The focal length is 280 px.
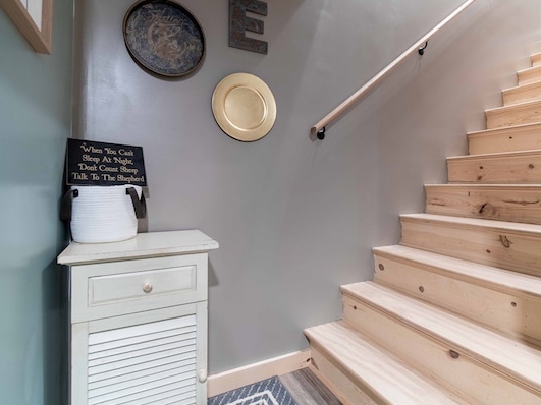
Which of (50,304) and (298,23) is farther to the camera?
(298,23)

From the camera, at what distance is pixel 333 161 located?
1.52 meters

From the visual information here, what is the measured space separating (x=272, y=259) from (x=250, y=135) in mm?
617

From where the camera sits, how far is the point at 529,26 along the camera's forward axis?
2.20 meters

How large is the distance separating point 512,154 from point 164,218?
191cm

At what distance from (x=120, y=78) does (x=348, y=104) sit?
1.08 m

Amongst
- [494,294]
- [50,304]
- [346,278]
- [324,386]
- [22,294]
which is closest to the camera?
[22,294]

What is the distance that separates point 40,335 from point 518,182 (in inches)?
87.2

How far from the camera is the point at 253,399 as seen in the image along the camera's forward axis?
4.17 feet

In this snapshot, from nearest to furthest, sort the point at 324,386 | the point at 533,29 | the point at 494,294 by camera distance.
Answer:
the point at 494,294 → the point at 324,386 → the point at 533,29

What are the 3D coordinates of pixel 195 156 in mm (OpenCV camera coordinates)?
(-328, -205, 1230)

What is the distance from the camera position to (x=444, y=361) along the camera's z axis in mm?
1050

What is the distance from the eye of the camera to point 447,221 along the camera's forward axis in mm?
1462

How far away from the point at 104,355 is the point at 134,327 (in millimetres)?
103

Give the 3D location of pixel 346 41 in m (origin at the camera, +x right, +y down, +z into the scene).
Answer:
(0.43, -0.92, 1.54)

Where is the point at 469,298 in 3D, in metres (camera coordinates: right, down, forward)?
(0.85, 0.41, 1.17)

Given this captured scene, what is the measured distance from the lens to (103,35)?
1.07 metres

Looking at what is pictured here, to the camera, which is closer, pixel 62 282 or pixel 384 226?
pixel 62 282

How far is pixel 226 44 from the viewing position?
1.26m

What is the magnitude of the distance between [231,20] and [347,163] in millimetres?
917

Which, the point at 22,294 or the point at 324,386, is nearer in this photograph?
the point at 22,294

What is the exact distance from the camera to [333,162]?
152 cm

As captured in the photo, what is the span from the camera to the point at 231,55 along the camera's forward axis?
4.18ft
